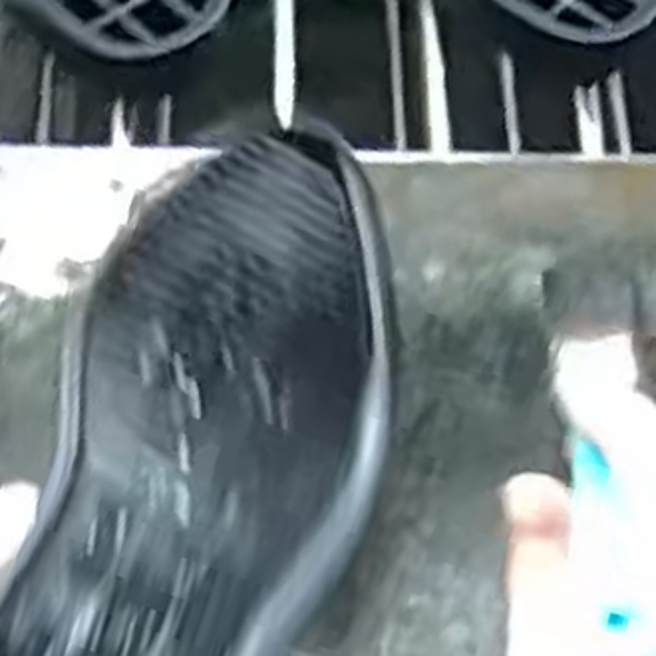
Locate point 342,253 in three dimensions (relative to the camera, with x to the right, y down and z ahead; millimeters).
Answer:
(4, -23, 451)

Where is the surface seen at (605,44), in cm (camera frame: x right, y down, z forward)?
(11.4, -11.7, 61.0)

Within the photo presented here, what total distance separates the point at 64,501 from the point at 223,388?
6.8 centimetres

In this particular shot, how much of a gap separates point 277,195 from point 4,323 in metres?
0.10

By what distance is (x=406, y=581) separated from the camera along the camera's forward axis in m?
0.45

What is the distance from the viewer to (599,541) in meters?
0.38

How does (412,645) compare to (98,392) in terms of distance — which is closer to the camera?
(98,392)

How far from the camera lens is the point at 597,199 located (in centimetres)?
53.6

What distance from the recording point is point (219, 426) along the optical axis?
401 mm

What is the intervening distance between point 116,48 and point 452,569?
0.818ft

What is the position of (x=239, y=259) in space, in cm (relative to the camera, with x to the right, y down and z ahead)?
(-2.6, -2.0, 43.6)

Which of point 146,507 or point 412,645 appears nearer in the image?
point 146,507

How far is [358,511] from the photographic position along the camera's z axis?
40.2 cm

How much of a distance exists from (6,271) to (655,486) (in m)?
0.24

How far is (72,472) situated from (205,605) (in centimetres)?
4.7

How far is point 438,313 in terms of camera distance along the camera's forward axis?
502mm

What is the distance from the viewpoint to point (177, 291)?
421 millimetres

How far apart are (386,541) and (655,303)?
13.2 cm

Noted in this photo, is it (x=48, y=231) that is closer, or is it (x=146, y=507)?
(x=146, y=507)

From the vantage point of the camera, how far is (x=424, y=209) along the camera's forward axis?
526mm

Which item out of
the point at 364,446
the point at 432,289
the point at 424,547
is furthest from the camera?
the point at 432,289

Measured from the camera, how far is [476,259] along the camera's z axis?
0.52 m

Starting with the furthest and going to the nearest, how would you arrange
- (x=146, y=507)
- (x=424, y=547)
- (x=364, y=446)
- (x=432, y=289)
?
1. (x=432, y=289)
2. (x=424, y=547)
3. (x=364, y=446)
4. (x=146, y=507)
